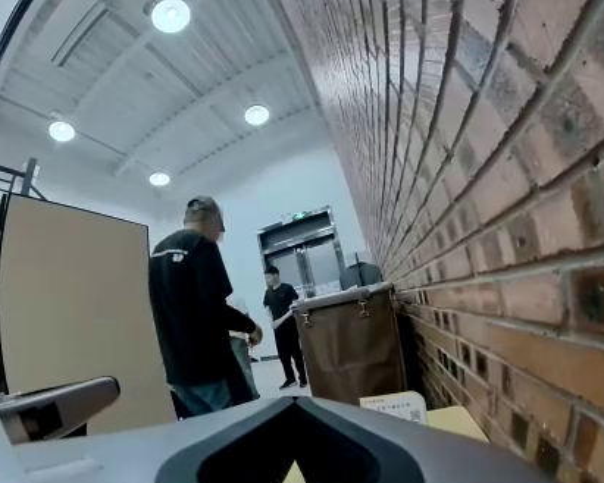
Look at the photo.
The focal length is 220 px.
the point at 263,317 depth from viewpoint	15.8 feet
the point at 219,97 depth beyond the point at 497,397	13.3 feet
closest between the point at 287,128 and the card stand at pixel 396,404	the card stand at pixel 396,404
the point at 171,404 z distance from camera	3.3 feet
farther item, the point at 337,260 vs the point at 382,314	the point at 337,260
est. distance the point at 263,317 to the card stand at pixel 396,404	15.9 feet
